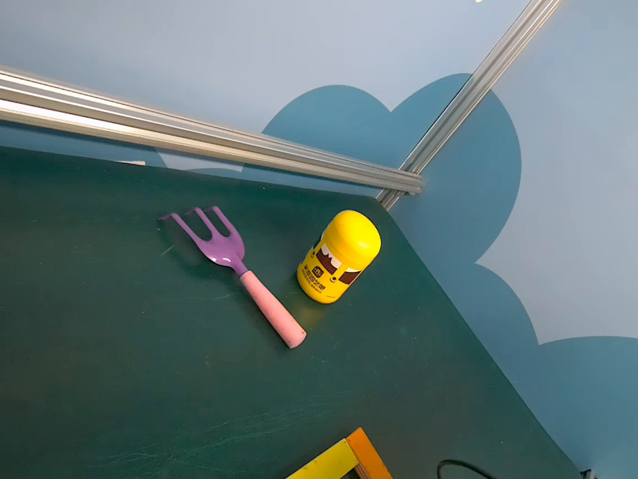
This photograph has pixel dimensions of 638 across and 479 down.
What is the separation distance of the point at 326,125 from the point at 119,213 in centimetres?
32.3

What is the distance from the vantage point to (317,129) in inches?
24.09

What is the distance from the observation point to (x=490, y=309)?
27.89 inches

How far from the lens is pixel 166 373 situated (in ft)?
1.117

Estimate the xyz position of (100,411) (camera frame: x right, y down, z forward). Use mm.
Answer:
(-162, 123, 298)

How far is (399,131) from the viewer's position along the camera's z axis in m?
0.715

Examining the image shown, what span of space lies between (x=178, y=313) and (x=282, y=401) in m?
0.132

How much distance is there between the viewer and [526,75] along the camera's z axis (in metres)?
0.664

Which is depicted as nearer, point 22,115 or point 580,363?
point 22,115

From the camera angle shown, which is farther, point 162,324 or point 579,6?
point 579,6

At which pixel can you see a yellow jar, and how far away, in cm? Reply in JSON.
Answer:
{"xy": [340, 257], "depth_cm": 45.2}

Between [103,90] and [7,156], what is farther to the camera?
[103,90]

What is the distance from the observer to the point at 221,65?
473 mm

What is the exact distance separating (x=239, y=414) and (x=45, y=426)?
0.451ft

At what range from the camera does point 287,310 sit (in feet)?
1.521

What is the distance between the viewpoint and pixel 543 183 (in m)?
0.644

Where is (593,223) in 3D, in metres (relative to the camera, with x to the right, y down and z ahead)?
(0.485, -0.027, 0.590)

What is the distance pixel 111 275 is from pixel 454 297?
62.5cm

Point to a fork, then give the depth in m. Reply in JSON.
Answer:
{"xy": [225, 251], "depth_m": 0.446}
